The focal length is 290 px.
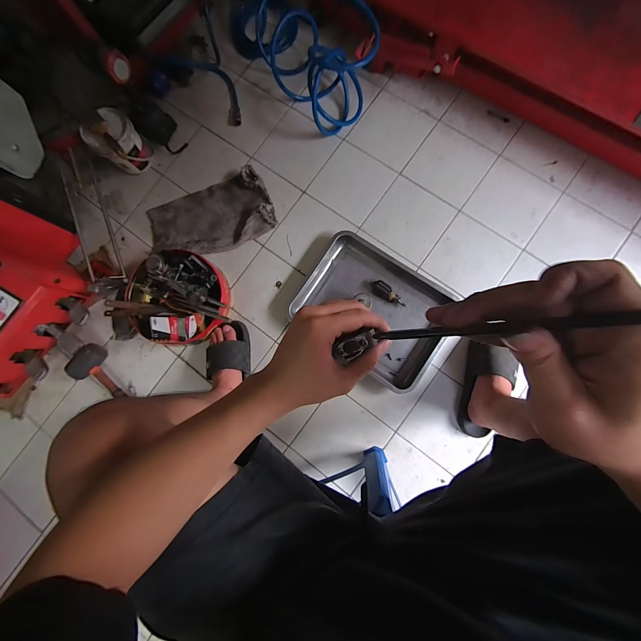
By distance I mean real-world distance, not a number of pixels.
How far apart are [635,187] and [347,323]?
1.024 m

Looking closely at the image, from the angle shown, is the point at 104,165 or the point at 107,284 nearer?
the point at 107,284

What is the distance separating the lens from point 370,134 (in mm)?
865

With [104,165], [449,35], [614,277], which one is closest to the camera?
[614,277]

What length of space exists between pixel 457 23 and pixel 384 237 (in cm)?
53.9

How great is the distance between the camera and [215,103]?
913mm

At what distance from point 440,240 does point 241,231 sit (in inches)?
22.20

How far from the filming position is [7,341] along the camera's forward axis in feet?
2.132

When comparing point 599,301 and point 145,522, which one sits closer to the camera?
point 599,301

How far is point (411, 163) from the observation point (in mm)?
844

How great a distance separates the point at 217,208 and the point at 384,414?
0.746 metres

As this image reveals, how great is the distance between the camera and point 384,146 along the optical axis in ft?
2.813

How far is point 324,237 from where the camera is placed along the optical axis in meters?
0.836

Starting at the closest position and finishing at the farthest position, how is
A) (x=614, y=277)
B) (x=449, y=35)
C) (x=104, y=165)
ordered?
1. (x=614, y=277)
2. (x=449, y=35)
3. (x=104, y=165)

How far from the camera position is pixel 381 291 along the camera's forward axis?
30.90 inches

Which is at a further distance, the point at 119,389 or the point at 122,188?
the point at 122,188

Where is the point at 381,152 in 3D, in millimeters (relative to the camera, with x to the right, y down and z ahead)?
(176, -487, 855)

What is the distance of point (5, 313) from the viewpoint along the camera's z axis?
624 millimetres

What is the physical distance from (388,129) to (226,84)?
52.5 cm

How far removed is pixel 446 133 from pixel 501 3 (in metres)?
0.281

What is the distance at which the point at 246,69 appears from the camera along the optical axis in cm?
92.3

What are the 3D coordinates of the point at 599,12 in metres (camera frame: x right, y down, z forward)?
(0.644, -0.711, 0.679)

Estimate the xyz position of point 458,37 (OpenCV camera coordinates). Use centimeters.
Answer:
(34.5, -70.7, 73.4)
